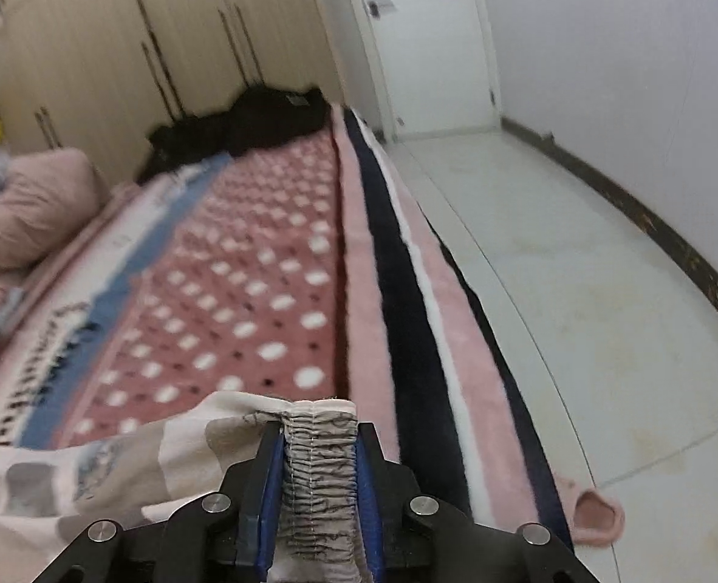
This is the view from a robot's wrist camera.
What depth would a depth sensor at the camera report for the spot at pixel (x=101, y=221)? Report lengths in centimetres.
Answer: 81.5cm.
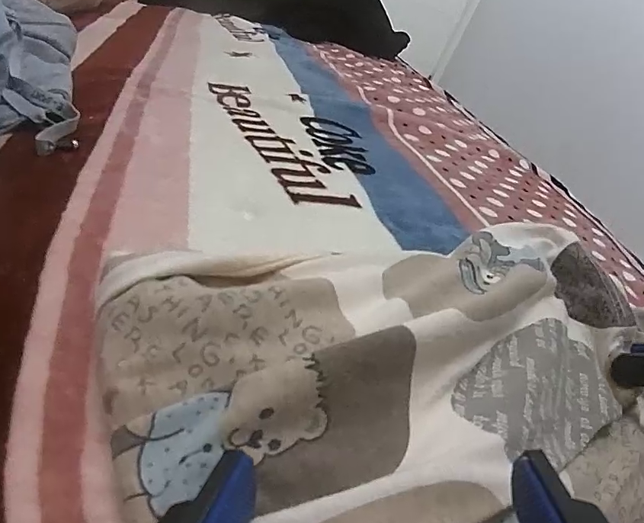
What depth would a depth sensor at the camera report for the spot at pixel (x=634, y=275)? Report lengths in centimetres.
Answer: 45.1cm.
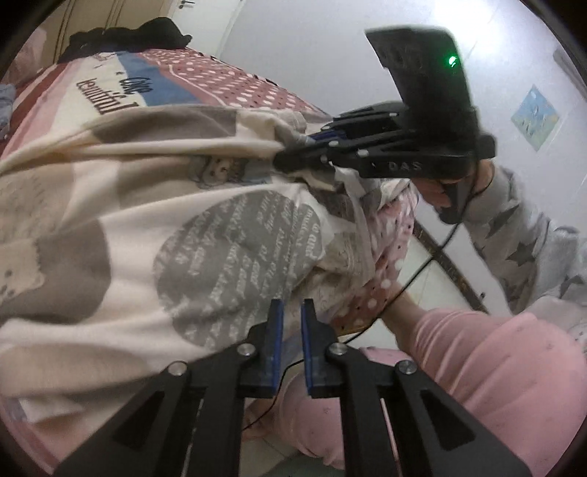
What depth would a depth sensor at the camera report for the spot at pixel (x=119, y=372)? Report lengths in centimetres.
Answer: 6.4cm.
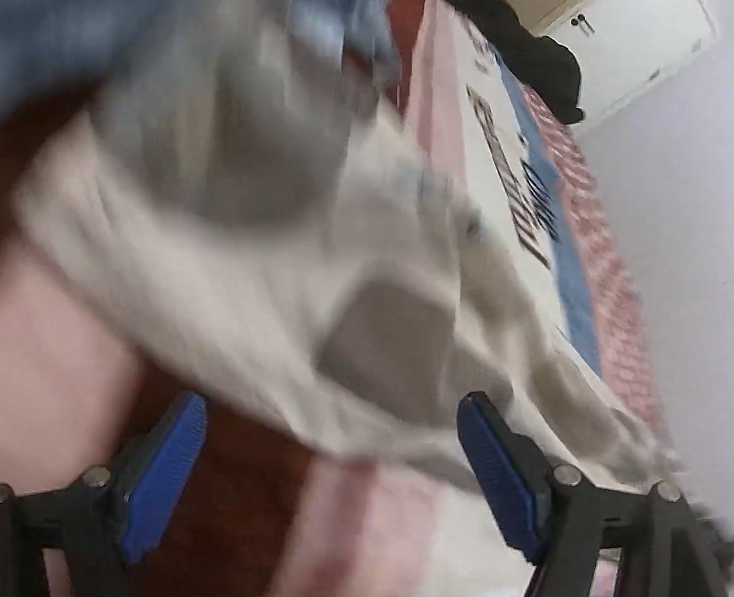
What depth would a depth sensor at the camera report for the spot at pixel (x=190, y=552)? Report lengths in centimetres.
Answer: 9.5cm.
